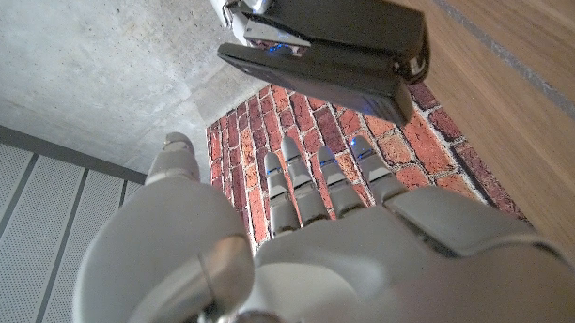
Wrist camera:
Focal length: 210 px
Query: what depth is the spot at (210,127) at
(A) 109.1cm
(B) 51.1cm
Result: A
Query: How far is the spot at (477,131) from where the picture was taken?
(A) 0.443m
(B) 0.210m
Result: A
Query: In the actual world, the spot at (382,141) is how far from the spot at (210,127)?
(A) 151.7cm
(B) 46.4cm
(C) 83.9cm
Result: C
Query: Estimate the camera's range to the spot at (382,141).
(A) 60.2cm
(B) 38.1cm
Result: A
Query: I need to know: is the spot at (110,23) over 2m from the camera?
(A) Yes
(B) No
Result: B
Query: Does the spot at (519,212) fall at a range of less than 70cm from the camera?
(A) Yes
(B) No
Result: A
